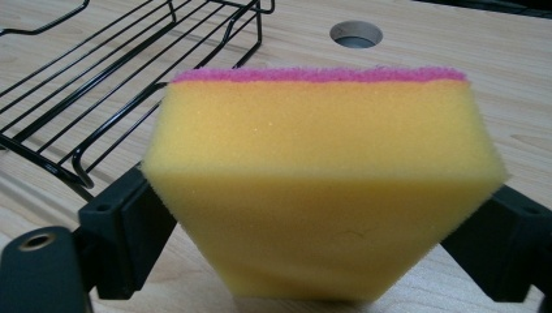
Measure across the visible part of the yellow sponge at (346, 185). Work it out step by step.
Real size ≈ 5.6 cm
Edges: (151, 185), (500, 185)
Apparent size = 500 - 151 = 349 px
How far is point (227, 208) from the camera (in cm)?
6.4
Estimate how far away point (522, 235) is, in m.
0.063
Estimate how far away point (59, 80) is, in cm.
25.6
